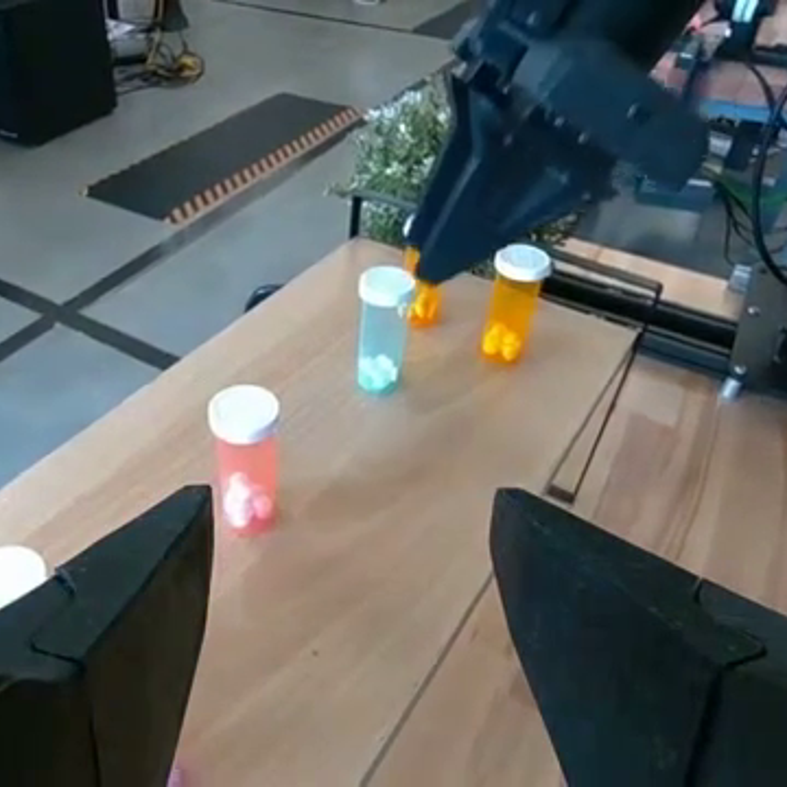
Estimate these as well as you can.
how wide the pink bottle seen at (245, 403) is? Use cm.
Roughly 2.3 cm.
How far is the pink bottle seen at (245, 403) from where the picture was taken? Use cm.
Roughly 26.9 cm.
